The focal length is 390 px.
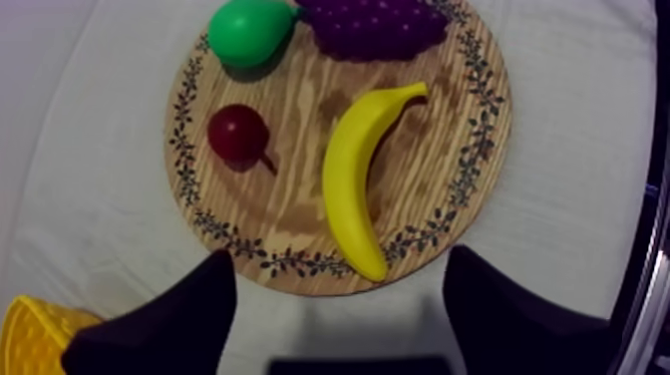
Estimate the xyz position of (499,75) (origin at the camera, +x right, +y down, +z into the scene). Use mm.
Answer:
(139, -98, 295)

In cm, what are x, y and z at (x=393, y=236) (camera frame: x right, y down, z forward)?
(4.6, 3.7, 30.2)

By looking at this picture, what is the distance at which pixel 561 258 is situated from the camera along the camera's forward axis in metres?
0.27

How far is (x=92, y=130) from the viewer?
429 millimetres

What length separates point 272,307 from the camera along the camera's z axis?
327 mm

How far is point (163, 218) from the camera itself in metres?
0.37

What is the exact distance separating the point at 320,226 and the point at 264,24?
190 millimetres

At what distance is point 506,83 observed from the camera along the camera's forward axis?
291 mm

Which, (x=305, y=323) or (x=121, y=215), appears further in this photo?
(x=121, y=215)

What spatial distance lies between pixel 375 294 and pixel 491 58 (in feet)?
0.73

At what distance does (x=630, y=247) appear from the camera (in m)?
0.25

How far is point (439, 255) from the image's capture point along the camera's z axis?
0.29 m

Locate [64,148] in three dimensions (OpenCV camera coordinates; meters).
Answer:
(-0.379, -0.060, 0.441)

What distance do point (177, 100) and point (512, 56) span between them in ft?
1.10

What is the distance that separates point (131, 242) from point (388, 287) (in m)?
0.28

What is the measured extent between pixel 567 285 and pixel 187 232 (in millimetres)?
349

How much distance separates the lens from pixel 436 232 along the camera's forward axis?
11.47 inches

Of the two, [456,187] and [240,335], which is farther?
[240,335]

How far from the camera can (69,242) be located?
41.4cm

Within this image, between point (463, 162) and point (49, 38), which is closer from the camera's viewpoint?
point (463, 162)

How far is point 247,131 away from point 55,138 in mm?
360

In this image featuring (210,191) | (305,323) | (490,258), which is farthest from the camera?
(210,191)

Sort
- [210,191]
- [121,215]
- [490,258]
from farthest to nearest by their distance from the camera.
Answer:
[121,215]
[210,191]
[490,258]
